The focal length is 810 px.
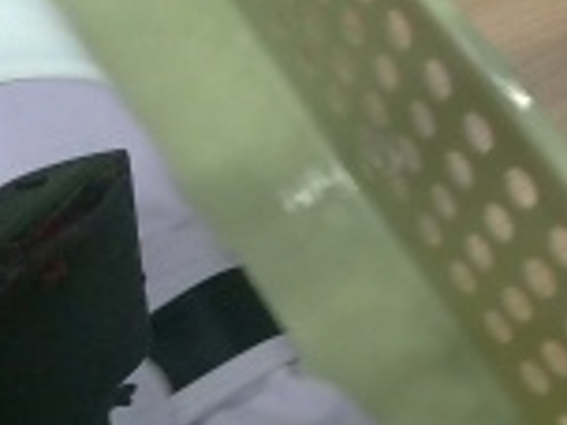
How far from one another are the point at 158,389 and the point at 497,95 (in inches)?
3.20

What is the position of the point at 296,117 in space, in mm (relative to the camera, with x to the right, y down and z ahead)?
(5, -28, 241)

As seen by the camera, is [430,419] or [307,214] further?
[307,214]

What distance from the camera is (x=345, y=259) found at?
222mm

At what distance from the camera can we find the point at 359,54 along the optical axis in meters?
0.20

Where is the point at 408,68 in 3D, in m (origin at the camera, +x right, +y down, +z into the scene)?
(0.028, -0.032, 0.179)

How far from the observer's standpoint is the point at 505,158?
160 millimetres

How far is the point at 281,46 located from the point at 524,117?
0.338 ft

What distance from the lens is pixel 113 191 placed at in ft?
0.28

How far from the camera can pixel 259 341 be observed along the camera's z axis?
15.6cm

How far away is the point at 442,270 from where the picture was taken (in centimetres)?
20.7

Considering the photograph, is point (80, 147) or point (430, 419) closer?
point (80, 147)

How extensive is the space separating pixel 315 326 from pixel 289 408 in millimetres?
64

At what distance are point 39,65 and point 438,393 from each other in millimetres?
120

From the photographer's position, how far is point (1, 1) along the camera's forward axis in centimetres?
18.2

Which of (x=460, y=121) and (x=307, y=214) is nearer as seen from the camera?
(x=460, y=121)

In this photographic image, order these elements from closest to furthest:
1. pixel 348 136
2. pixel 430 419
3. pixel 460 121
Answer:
1. pixel 460 121
2. pixel 430 419
3. pixel 348 136

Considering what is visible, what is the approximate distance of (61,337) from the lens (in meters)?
0.08

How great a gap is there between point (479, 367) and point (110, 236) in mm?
146

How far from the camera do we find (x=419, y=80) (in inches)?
6.94

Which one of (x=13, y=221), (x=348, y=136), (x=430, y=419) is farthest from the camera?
(x=348, y=136)

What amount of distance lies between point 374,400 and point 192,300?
6.9cm

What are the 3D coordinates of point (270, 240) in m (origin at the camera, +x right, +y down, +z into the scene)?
(-0.003, 0.007, 0.224)
